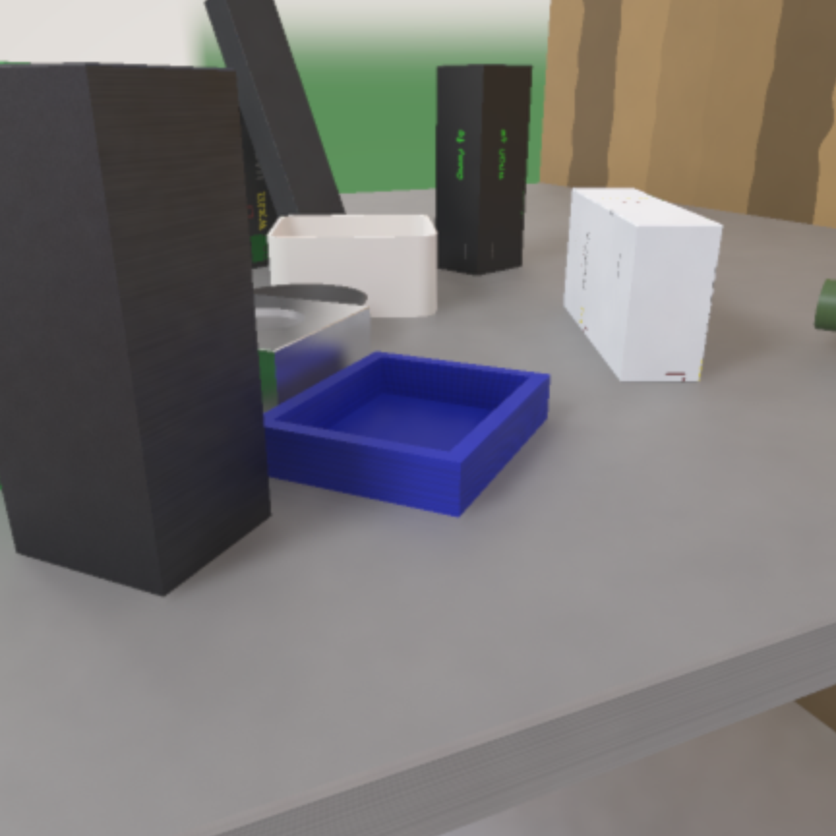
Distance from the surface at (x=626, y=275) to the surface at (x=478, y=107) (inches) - 12 inches
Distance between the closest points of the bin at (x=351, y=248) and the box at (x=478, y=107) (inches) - 2 inches
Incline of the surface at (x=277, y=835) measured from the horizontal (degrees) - 90 deg
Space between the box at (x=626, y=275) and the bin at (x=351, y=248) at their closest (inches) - 4 inches
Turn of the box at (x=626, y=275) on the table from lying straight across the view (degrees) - 89 deg
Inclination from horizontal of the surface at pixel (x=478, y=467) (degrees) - 90 deg
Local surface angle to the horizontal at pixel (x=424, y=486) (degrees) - 90 deg
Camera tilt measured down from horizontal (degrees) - 21 deg
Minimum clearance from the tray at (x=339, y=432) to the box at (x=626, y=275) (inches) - 3 inches
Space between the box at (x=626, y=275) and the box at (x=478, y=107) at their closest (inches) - 5 inches
